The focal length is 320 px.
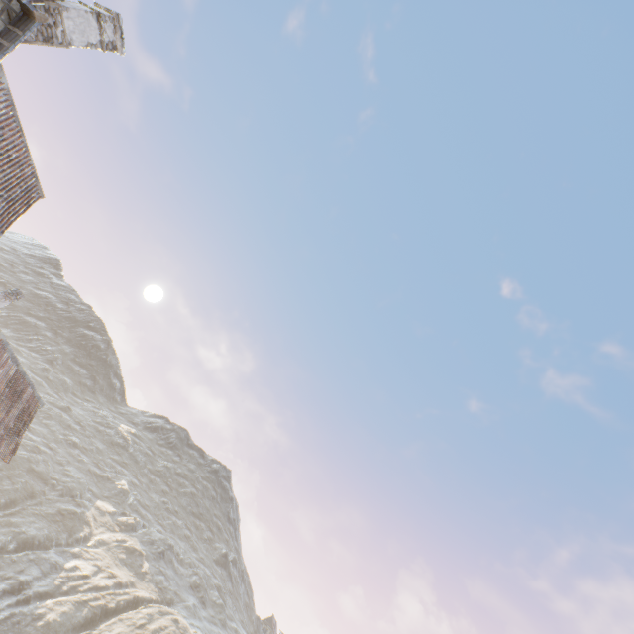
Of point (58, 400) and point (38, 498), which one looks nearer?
point (38, 498)

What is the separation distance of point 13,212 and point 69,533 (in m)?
48.4

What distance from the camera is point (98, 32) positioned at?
1317cm

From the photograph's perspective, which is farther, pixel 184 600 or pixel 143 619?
pixel 184 600

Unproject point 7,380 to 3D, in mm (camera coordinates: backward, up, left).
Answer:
(-17281, -3483, 16876)

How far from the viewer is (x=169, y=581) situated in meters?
51.8

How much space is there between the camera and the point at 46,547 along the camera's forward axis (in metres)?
37.6

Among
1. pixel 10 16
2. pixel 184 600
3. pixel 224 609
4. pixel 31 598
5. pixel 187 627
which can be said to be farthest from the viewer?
pixel 224 609

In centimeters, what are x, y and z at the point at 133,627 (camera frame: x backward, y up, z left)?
(-3562, -3490, 2065)

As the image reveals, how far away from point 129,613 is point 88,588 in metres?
5.54

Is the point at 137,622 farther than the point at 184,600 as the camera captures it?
No

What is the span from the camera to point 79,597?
112ft

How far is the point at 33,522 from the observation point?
3828 cm

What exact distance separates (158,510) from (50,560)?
42.0 meters

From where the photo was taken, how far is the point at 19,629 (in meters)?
27.5

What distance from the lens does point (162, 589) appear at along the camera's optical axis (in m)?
47.8

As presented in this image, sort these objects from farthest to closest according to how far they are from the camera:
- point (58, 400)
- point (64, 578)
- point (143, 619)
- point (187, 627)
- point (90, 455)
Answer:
point (58, 400) > point (90, 455) > point (187, 627) > point (143, 619) > point (64, 578)

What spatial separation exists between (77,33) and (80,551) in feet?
178

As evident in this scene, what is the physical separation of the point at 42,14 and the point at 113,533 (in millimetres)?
65206

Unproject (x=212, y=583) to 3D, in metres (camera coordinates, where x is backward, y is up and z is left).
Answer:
(-66.88, -56.32, 22.05)

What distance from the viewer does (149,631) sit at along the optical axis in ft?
119

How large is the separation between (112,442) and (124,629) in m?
53.7

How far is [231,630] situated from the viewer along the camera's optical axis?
192 feet
